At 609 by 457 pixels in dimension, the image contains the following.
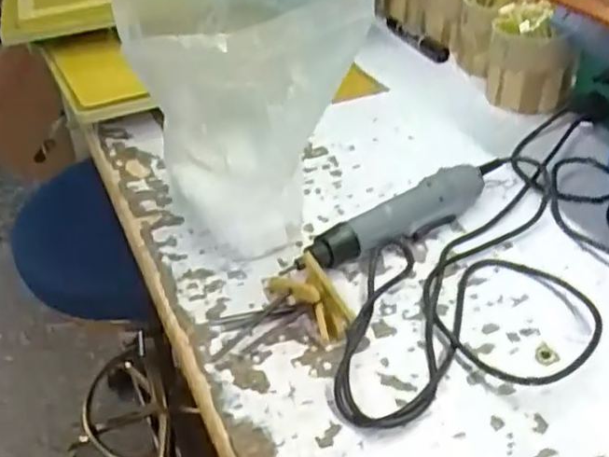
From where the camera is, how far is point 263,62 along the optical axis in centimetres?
56.8

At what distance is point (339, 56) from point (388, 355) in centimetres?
24.1

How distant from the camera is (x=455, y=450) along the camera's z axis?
0.471 m

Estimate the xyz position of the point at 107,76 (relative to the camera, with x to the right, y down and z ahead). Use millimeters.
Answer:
(-252, -194, 912)

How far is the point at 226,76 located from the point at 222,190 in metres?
0.105

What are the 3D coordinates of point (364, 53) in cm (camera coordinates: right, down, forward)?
(7.6, -22.2, 90.7)

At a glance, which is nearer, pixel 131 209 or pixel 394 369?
pixel 394 369

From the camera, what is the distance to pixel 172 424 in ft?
4.199

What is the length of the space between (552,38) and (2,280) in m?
1.333

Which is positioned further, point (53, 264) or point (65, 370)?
point (65, 370)

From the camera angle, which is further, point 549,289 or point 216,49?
point 549,289

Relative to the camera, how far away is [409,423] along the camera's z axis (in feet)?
1.586

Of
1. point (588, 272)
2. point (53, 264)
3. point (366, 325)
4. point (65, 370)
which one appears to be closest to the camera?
point (366, 325)

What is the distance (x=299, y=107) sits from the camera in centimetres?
54.9

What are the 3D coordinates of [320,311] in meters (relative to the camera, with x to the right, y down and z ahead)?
(0.012, 0.063, 0.550)

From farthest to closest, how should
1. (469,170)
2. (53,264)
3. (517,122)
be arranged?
(53,264), (517,122), (469,170)

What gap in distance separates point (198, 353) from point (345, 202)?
0.755 feet

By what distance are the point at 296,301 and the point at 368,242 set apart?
3.86 inches

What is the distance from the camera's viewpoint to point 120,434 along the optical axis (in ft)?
4.206

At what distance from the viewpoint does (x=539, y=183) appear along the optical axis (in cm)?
69.8

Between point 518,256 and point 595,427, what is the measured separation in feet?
0.578

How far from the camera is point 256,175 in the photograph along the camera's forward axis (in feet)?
1.923

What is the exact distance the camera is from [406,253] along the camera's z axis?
63.3cm
